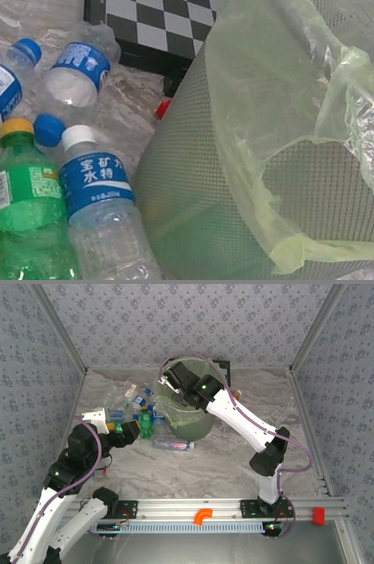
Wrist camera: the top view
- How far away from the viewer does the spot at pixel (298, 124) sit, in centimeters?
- 21.0 cm from the camera.
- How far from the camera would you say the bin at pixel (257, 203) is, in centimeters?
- Approximately 28.0 cm.
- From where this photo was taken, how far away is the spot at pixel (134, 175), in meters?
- Estimated at 0.472 m.
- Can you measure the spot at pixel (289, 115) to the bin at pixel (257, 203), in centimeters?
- I get 8.1 cm.
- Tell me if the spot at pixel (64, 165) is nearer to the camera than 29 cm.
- Nope
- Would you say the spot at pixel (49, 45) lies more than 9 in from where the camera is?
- Yep
